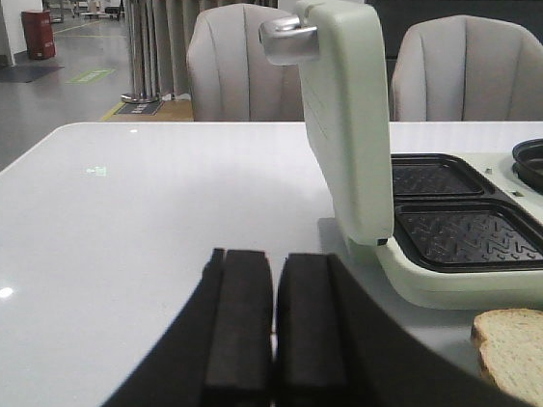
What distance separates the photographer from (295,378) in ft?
0.26

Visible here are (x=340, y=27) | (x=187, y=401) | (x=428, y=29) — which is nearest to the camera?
(x=187, y=401)

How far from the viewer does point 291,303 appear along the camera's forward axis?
0.313ft

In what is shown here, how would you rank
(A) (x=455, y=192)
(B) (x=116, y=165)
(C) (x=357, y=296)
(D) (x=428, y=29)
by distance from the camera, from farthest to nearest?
(D) (x=428, y=29) → (B) (x=116, y=165) → (A) (x=455, y=192) → (C) (x=357, y=296)

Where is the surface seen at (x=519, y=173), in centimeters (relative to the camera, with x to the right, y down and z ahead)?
(26.4, -3.3, 50.2)

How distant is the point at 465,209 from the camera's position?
0.45 metres

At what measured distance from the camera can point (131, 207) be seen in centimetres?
57.1

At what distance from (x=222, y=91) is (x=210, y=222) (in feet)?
3.87

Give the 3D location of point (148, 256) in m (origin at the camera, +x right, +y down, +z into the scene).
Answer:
(-0.122, 0.052, 0.478)

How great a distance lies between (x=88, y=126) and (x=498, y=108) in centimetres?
107.8

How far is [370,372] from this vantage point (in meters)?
0.07

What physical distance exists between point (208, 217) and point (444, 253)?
270 millimetres

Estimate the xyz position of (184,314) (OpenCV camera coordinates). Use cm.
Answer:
(-1.6, 2.0, 8.7)

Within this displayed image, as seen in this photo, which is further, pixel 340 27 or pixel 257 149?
pixel 257 149

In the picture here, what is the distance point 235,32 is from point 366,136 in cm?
146.2

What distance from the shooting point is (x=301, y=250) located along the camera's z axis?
19.13 inches

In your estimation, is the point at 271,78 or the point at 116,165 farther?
the point at 271,78

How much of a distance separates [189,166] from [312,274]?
60.5cm

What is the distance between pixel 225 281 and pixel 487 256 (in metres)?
0.34

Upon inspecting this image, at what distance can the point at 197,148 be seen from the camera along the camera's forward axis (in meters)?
0.77

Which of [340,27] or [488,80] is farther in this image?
[488,80]

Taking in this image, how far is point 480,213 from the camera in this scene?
1.468ft

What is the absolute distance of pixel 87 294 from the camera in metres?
0.42
